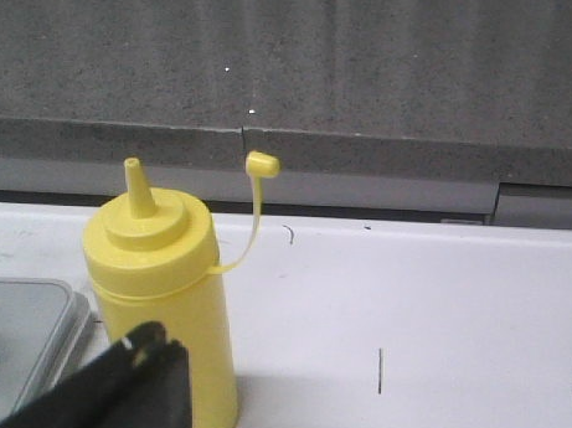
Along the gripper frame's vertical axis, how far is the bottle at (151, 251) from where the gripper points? 52 millimeters down.
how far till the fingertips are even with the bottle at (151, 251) 156 millimeters.
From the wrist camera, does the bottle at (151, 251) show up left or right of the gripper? Left.
